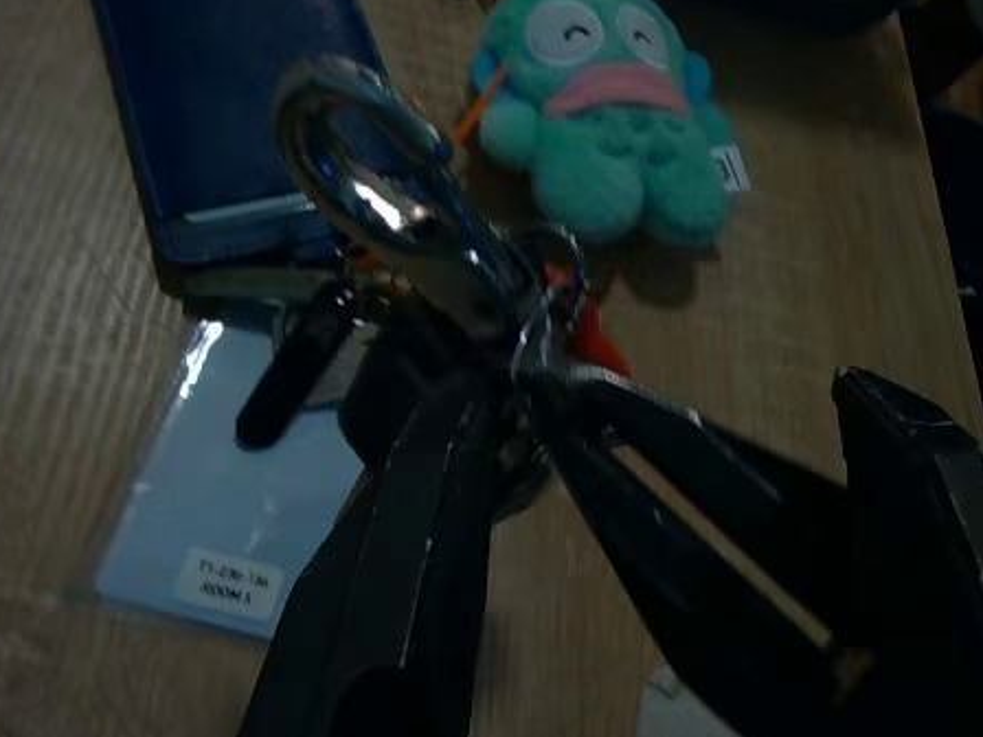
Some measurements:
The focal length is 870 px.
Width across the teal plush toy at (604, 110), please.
95 millimetres
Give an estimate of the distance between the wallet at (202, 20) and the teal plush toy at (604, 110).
113 millimetres
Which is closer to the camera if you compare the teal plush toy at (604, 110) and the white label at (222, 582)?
the white label
